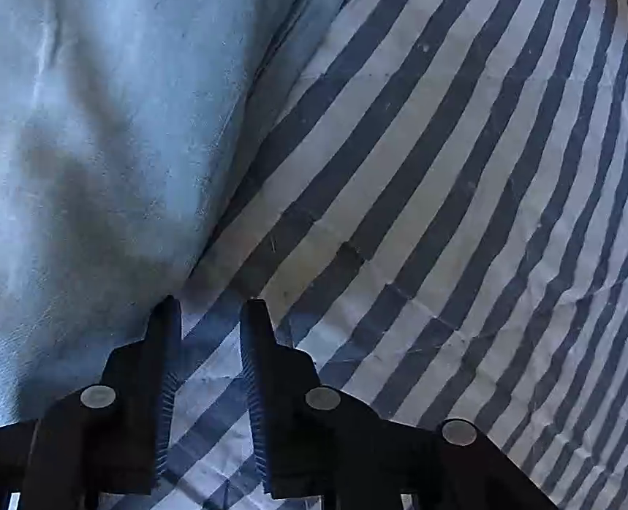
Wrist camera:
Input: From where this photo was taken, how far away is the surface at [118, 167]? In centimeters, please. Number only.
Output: 12.4
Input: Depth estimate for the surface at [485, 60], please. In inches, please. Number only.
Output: 7.6
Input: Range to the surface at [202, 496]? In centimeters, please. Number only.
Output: 14.7
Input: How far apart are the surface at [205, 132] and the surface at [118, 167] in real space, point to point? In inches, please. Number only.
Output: 1.2
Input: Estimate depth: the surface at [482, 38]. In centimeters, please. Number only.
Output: 19.5
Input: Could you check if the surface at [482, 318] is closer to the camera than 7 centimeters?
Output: nope
